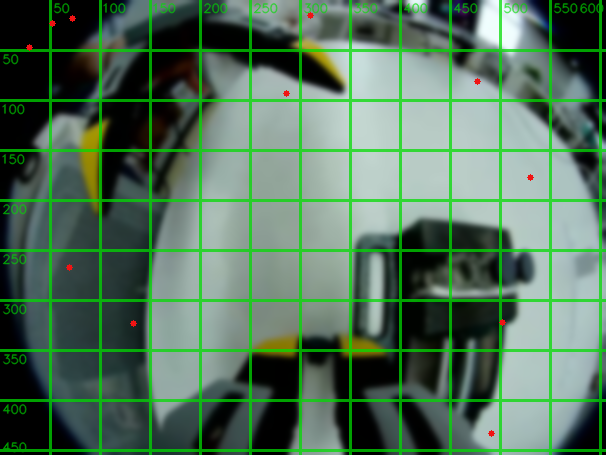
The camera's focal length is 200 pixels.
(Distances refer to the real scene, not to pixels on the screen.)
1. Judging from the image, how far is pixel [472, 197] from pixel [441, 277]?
12.3 cm
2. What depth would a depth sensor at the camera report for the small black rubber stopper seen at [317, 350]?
11.0 cm
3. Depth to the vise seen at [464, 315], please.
7.8 cm
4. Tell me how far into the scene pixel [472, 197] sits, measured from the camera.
14.7 cm
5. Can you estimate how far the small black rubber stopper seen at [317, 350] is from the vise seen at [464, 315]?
8.7 cm
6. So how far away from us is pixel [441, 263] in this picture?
9.1 cm
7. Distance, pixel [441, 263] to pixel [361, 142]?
13.4 cm
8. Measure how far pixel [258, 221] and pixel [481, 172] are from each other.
23.6 cm
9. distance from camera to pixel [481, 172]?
15.7 cm
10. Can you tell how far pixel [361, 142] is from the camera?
17.0 cm
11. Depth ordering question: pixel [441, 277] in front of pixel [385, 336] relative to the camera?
yep
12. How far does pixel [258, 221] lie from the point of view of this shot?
15.0 cm
